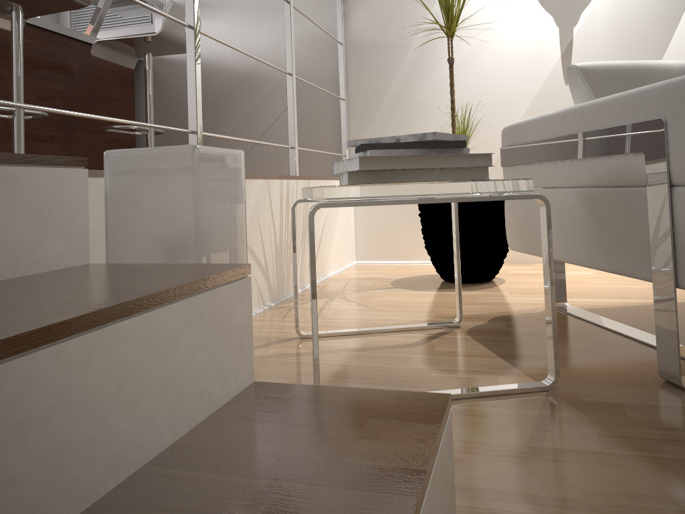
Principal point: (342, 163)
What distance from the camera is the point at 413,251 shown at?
3.00 m

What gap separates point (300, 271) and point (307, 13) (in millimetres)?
1542

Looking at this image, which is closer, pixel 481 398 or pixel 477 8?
pixel 481 398

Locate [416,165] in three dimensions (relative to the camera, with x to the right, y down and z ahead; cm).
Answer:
(15, 0, 116)

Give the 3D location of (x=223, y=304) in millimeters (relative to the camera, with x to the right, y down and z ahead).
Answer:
(-139, 164, 684)

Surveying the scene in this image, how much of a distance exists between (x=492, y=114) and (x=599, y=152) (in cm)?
164

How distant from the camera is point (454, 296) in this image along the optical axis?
2.06 m

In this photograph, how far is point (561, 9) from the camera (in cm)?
283

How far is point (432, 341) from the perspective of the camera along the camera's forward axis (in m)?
1.48

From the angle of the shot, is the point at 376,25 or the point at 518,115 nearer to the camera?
the point at 518,115

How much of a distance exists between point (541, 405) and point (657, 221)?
1.35 feet

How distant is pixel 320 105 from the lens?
125 inches

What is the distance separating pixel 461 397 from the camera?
107 centimetres

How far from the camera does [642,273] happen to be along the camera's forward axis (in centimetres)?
118

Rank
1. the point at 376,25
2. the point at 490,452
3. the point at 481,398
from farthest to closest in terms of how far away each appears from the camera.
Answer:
the point at 376,25
the point at 481,398
the point at 490,452

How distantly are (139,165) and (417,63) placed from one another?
2199mm

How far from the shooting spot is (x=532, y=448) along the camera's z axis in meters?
0.87

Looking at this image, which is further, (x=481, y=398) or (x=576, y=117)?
(x=576, y=117)

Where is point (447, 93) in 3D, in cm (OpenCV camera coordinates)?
(53, -36, 298)

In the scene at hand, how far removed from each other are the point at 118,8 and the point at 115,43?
0.71 m

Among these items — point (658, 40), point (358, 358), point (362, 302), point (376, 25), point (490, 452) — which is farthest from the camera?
point (376, 25)

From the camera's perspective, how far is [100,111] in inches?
123

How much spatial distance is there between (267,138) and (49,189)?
250 centimetres
